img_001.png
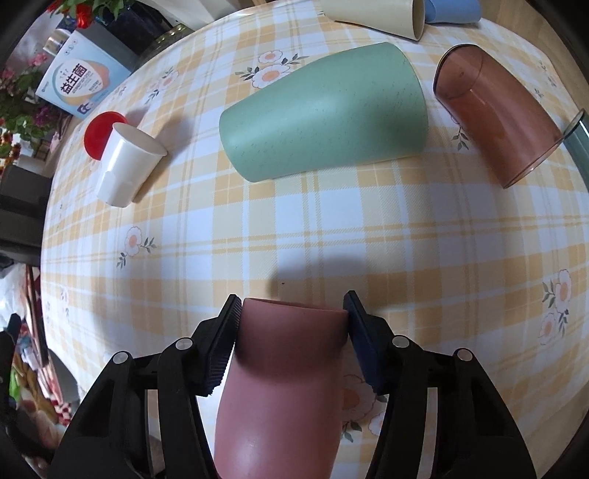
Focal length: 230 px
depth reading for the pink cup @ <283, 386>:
8.4 centimetres.
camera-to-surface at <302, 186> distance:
14.7 centimetres.
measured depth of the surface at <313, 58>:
16.3 centimetres.
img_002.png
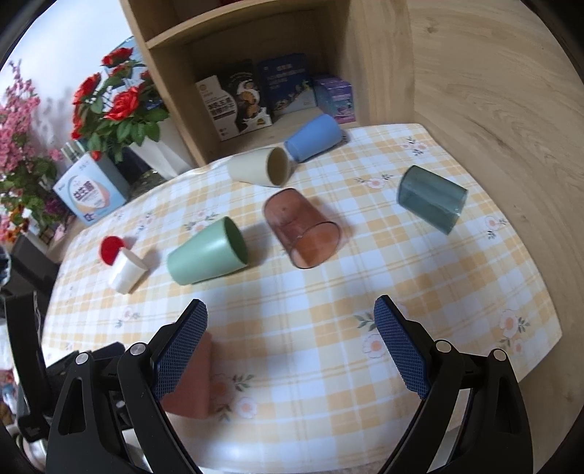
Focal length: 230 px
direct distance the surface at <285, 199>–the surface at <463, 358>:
25.6 centimetres.
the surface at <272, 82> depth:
57.5 centimetres.
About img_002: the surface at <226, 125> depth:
60.7 centimetres.
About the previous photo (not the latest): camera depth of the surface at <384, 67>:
7.2 centimetres.
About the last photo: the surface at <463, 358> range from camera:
5.6 centimetres.
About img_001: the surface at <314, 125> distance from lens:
9.6 centimetres.
